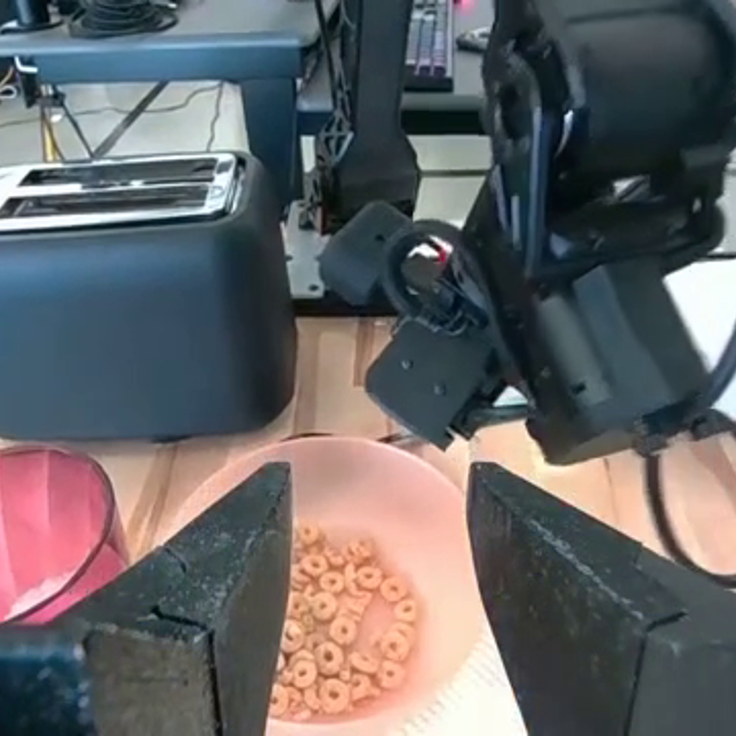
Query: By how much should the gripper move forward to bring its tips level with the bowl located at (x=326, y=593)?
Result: The bowl located at (x=326, y=593): 22.4 centimeters.
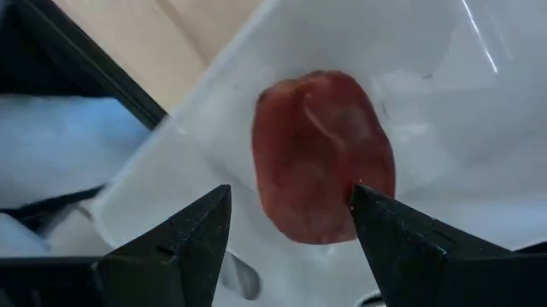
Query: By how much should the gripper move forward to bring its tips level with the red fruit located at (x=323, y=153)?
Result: The red fruit located at (x=323, y=153): 1.5 centimeters.
